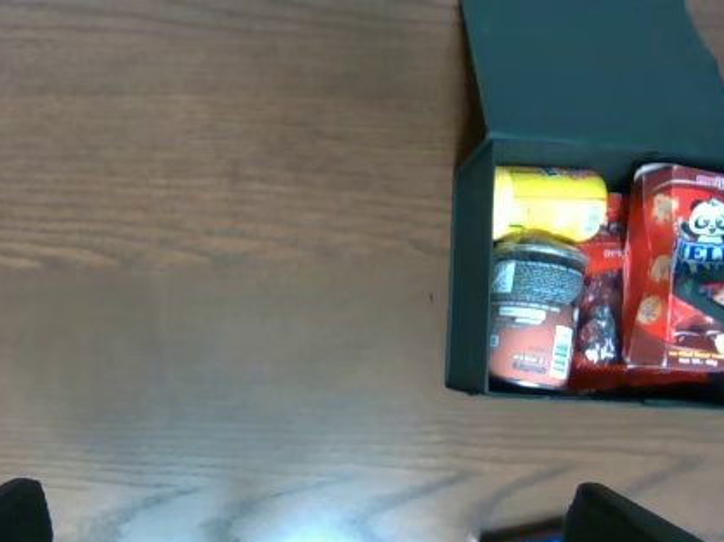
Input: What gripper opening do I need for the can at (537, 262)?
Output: Around 6.0 centimetres across.
